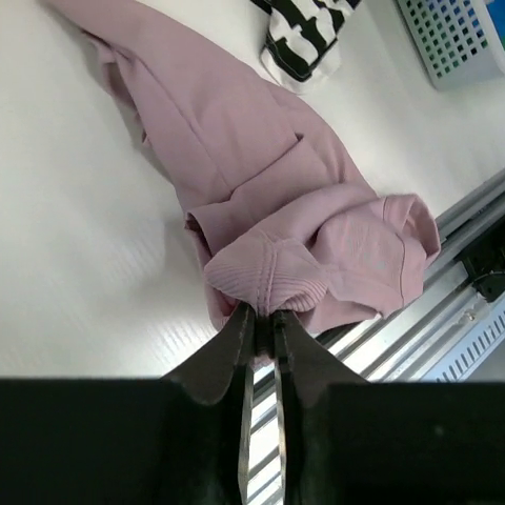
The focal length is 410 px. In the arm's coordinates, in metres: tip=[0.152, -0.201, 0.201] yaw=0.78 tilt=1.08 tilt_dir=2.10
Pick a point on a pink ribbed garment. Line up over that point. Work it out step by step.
Pink ribbed garment: at (288, 225)
Spot straight below the gripper: (267, 309)
Error right in the picture: about 0.067 m
Error up in the picture: about 0.062 m
Picture right, in the arm's axes = (cos(yaw), sin(yaw)) = (cos(0.78), sin(0.78)) = (0.711, 0.703)
Picture up, in the arm's axes = (-sin(yaw), cos(yaw)) = (-0.703, 0.711)
Move = error right * picture right + error up * picture up = 0.067 * (0.711, 0.703) + 0.062 * (-0.703, 0.711) = (0.004, 0.091) m
New position = tip + move = (0.152, -0.201) + (0.004, 0.091) = (0.156, -0.110) m
Length of the move = sqrt(0.004^2 + 0.091^2) = 0.091 m
Already lined up (within 0.02 m)? 0.091 >= 0.02, so no
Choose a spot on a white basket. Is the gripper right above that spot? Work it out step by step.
White basket: at (455, 36)
Spot straight below the gripper: (267, 309)
Error right in the picture: about 0.262 m
Error up in the picture: about 0.284 m
Picture right, in the arm's axes = (cos(yaw), sin(yaw)) = (cos(0.78), sin(0.78)) = (0.711, 0.703)
Picture up, in the arm's axes = (-sin(yaw), cos(yaw)) = (-0.703, 0.711)
Move = error right * picture right + error up * picture up = 0.262 * (0.711, 0.703) + 0.284 * (-0.703, 0.711) = (-0.013, 0.386) m
New position = tip + move = (0.152, -0.201) + (-0.013, 0.386) = (0.139, 0.185) m
Length of the move = sqrt((-0.013)^2 + 0.386^2) = 0.386 m
Lined up (within 0.02 m)? 0.386 >= 0.02, so no
